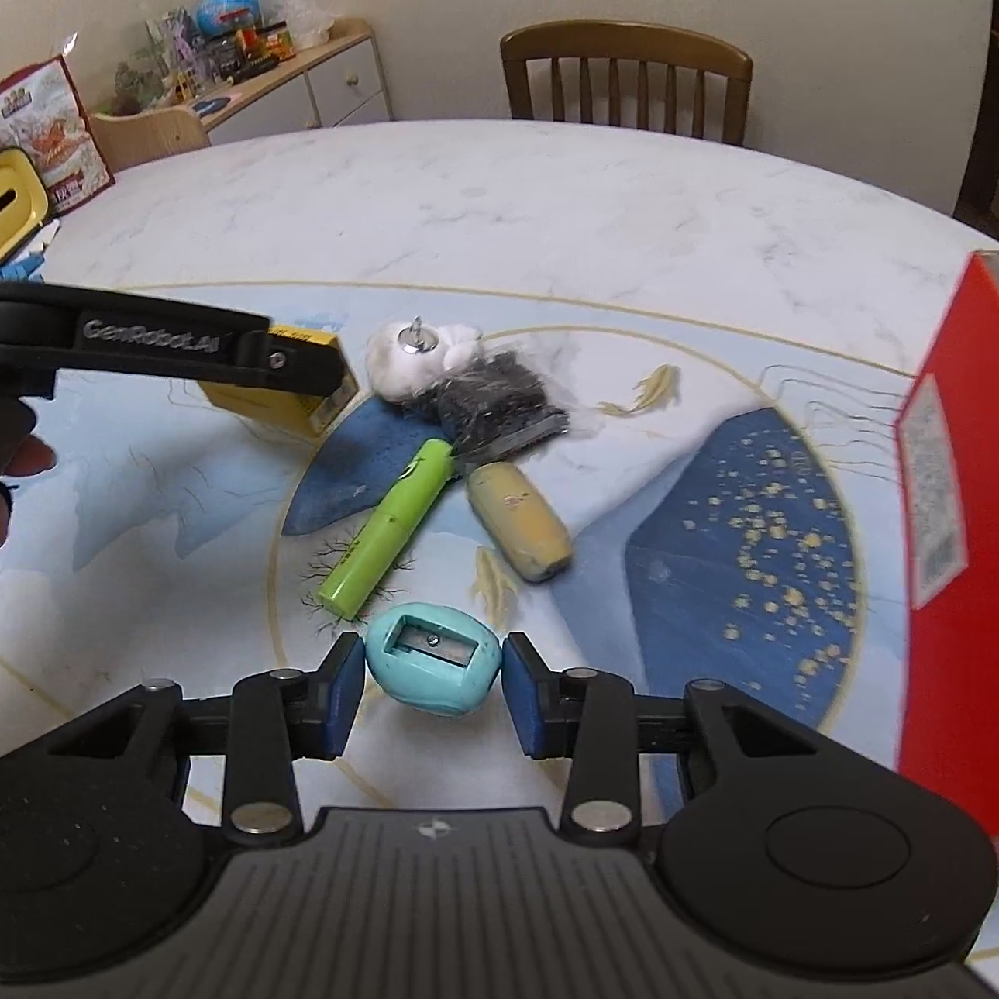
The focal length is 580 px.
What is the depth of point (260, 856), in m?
0.048
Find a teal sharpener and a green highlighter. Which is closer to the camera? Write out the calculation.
Teal sharpener: at (435, 666), depth ≈ 13.6 cm
Green highlighter: at (384, 531), depth ≈ 22.1 cm
Comparison: 13.6 < 22.1
Closer: teal sharpener
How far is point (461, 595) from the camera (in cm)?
21.6
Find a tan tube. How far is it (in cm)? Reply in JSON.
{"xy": [520, 523], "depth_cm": 21.0}
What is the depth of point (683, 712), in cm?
8.3
